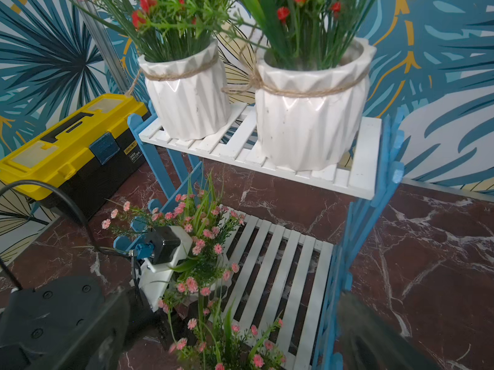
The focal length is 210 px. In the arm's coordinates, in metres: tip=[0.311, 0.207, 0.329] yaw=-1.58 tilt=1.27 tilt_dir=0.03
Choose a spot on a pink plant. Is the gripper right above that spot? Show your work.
Pink plant: at (257, 356)
Spot straight below the gripper: below the picture
Gap right in the picture ≈ 0.005 m
Gap up in the picture ≈ 0.005 m
Picture right, in the arm's axes = (cos(yaw), sin(yaw)) = (cos(-1.58), sin(-1.58)) = (-0.009, -1.000)
Picture up, in the arm's axes = (-sin(yaw), cos(yaw)) = (1.000, -0.009)
Move = gap right × picture right + gap up × picture up = 0.005 × (-0.009, -1.000) + 0.005 × (1.000, -0.009) = (0.005, -0.005) m
New position = tip + move = (0.311, 0.207) + (0.005, -0.005) = (0.316, 0.202) m
Length of the move = √(0.005² + (-0.005)²) = 0.007 m
Lined up (within 0.02 m)? 0.007 < 0.02, so yes
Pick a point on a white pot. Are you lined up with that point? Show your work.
White pot: at (307, 129)
Spot straight below the gripper: below the picture
Gap right in the picture ≈ 0.059 m
Gap up in the picture ≈ 0.107 m
Picture right, in the arm's axes = (cos(yaw), sin(yaw)) = (cos(-1.58), sin(-1.58)) = (-0.009, -1.000)
Picture up, in the arm's axes = (-sin(yaw), cos(yaw)) = (1.000, -0.009)
Move = gap right × picture right + gap up × picture up = 0.059 × (-0.009, -1.000) + 0.107 × (1.000, -0.009) = (0.106, -0.060) m
New position = tip + move = (0.311, 0.207) + (0.106, -0.060) = (0.417, 0.147) m
Length of the move = √(0.106² + (-0.060)²) = 0.122 m
Lined up (within 0.02 m)? 0.122 ≥ 0.02, so no
